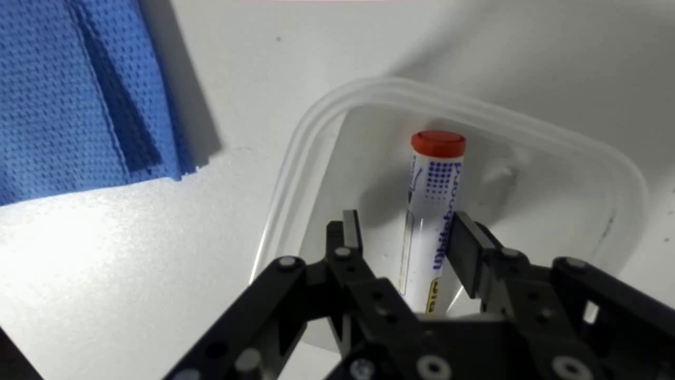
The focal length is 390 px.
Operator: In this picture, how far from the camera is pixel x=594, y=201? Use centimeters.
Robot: Maybe 17.6 cm.
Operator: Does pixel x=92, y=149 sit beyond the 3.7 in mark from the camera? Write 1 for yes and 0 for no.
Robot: 1
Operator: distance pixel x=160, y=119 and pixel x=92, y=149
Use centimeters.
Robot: Around 3.6 cm.
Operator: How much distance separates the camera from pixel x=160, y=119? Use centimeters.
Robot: The camera is 16.5 cm from pixel x=160, y=119.
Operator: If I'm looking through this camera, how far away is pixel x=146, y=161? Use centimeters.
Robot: It's 17.7 cm away.
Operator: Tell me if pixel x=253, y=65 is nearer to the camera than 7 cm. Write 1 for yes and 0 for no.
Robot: 0
